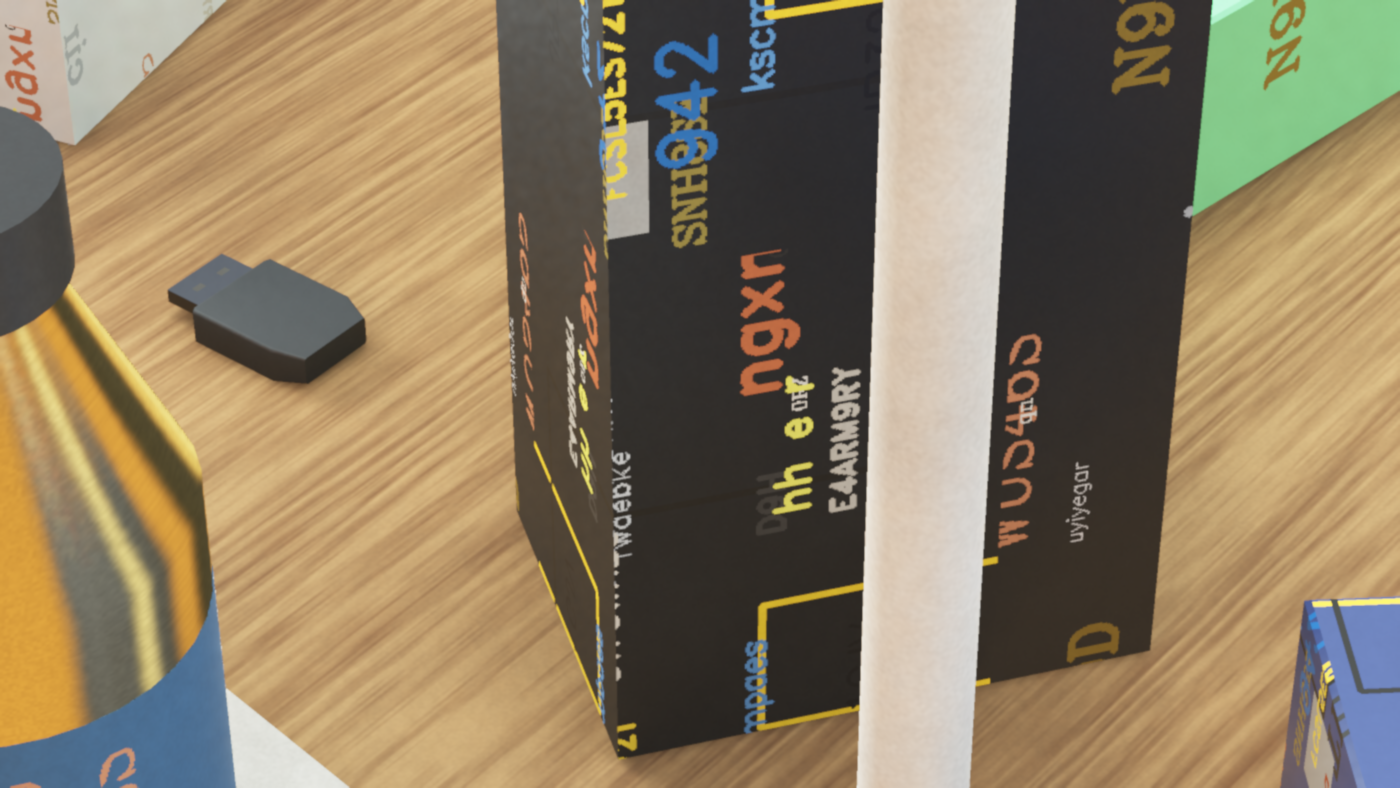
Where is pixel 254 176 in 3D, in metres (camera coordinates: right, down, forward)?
(-0.084, -0.041, 0.696)

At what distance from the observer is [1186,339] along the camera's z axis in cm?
65.5

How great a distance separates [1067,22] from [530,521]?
0.470 feet

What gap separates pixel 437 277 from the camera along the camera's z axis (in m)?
0.671

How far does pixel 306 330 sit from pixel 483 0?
0.124 metres

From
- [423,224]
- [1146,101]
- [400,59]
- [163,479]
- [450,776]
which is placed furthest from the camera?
[400,59]

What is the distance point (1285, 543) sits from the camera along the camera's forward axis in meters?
0.611

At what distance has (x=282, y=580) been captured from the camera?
0.604 meters

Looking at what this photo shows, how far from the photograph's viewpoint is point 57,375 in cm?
41.0

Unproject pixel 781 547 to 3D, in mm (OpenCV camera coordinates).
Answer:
(12, 23, 552)

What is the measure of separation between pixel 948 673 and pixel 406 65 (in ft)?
1.114

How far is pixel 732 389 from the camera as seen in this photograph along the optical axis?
20.92 inches

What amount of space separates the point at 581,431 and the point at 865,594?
0.145 meters

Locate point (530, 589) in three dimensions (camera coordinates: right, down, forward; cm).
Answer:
(-2.8, 3.2, 60.2)

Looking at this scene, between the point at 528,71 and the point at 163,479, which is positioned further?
the point at 528,71

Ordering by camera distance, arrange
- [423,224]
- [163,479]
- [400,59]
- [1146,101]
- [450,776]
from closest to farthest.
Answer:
1. [163,479]
2. [1146,101]
3. [450,776]
4. [423,224]
5. [400,59]

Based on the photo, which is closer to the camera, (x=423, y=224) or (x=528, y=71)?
(x=528, y=71)

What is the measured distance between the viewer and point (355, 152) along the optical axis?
0.703 m

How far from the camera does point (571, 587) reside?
0.581 m

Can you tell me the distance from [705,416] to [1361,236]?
0.193 m

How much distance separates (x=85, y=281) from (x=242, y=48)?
0.081 metres

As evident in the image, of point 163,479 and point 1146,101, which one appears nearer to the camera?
point 163,479

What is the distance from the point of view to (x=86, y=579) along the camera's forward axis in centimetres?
41.4
